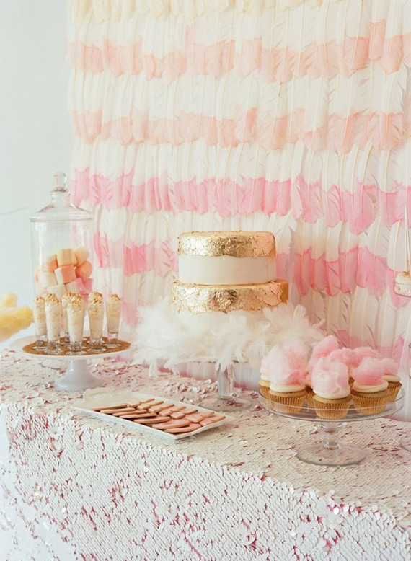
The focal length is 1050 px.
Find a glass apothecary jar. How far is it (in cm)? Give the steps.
Position in the image: (62, 245)
Opposite edges: (59, 171), (60, 298)
Size in pixels = √((60 − 59)² + (298 − 171)²) = 127 px
True size ≈ 28.7 cm
Distance = focal length × true size ÷ size in pixels = 1050 × 28.7 ÷ 127 = 237.3 cm
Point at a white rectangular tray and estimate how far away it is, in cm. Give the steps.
Position in the image: (129, 398)
Opposite edges: (76, 402), (231, 420)
Size in pixels = √((231 − 76)² + (420 − 402)²) = 156 px
True size ≈ 31.2 cm
Distance = focal length × true size ÷ size in pixels = 1050 × 31.2 ÷ 156 = 210.0 cm
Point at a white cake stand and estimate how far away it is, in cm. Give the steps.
Position in the image: (75, 365)
Opposite edges: (10, 347), (131, 349)
Size in pixels = √((131 − 10)² + (349 − 347)²) = 121 px
True size ≈ 25.6 cm
Distance = focal length × true size ÷ size in pixels = 1050 × 25.6 ÷ 121 = 222.1 cm
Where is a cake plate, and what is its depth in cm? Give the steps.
Position in the image: (331, 431)
Opposite edges: (264, 408), (401, 407)
Size in pixels = √((401 − 264)² + (408 − 407)²) = 137 px
True size ≈ 23.2 cm
Distance = focal length × true size ÷ size in pixels = 1050 × 23.2 ÷ 137 = 177.8 cm
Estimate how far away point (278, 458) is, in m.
1.782
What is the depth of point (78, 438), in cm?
197.2
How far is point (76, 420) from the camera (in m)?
1.997
